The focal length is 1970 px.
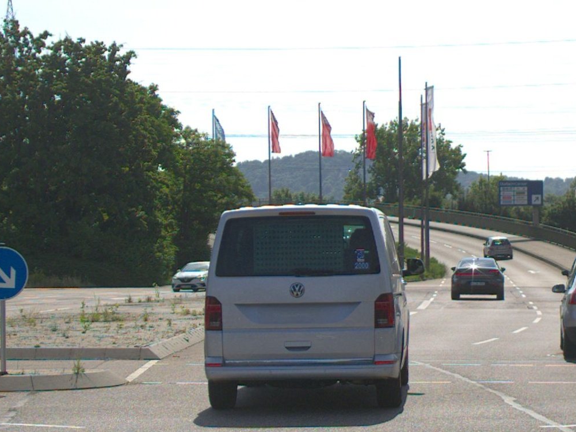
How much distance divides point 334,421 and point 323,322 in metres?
0.91

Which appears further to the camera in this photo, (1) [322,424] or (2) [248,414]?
(2) [248,414]

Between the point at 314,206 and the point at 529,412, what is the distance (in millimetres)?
2713

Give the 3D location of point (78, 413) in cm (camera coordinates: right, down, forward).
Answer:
(-195, 183, 1833)

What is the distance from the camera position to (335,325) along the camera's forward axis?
17553 mm

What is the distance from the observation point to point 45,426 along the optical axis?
16.8 meters

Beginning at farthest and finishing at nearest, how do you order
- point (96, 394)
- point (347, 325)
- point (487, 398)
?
point (96, 394) > point (487, 398) > point (347, 325)

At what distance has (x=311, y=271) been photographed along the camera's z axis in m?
17.6

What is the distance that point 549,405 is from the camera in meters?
18.8

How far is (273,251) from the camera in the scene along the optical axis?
17668 millimetres

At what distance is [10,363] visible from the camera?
26.5 meters

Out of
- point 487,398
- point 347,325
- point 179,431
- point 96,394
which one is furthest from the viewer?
point 96,394

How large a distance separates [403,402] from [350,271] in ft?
4.62

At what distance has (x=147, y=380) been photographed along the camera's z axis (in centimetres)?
2301

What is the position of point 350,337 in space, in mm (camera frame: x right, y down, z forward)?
(558, 1075, 17537)

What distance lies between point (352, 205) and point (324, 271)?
0.63m

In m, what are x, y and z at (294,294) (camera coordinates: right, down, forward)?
(0.06, 0.69, 17.57)

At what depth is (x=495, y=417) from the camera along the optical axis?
17.4 meters

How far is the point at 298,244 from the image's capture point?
17.7m

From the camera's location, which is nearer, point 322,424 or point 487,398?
point 322,424

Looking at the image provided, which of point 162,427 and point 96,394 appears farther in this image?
point 96,394

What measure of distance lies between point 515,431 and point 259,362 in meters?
2.70

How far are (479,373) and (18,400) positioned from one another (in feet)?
21.9
